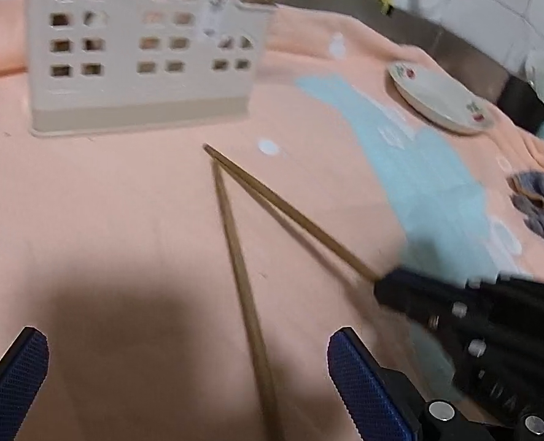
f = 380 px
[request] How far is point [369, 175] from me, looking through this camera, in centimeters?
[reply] around 33.1 centimeters
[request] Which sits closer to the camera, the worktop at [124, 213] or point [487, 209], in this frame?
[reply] the worktop at [124, 213]
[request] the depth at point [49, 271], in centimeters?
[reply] around 16.7 centimeters
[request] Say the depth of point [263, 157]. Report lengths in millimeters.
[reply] around 297 millimeters
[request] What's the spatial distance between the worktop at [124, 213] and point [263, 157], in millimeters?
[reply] around 125 millimeters
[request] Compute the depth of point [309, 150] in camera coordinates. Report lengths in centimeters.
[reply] around 32.8 centimeters
